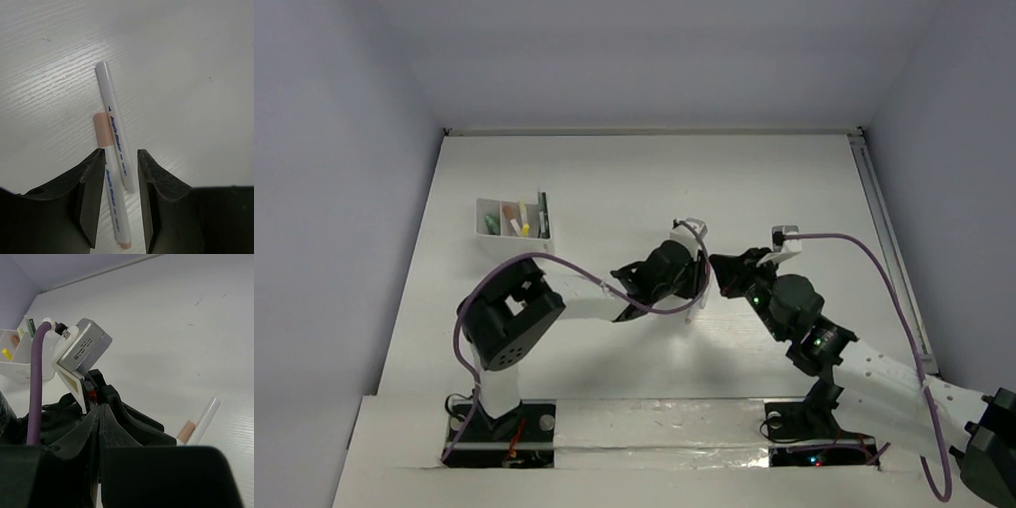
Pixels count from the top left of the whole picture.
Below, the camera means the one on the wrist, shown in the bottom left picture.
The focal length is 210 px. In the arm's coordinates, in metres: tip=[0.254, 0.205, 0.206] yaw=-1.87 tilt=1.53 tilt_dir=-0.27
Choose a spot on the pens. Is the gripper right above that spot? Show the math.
Pens: pixel (200, 423)
Going straight down, the gripper lands at: (177, 468)
Offset right in the image ≈ 0.044 m
Offset up in the image ≈ 0.050 m
Image right, in the arm's axes = (cos(yaw), sin(yaw)) = (cos(-1.87), sin(-1.87)) = (-0.295, -0.956)
Image up, in the arm's axes = (-sin(yaw), cos(yaw)) = (0.956, -0.295)
Move = offset right × image right + offset up × image up = 0.044 × (-0.295, -0.956) + 0.050 × (0.956, -0.295) = (0.035, -0.057) m
New position = tip + move = (0.254, 0.205) + (0.035, -0.057) = (0.289, 0.148) m
Length of the move = √(0.035² + (-0.057)²) = 0.067 m
Lined up (within 0.02 m)? 0.067 ≥ 0.02, so no
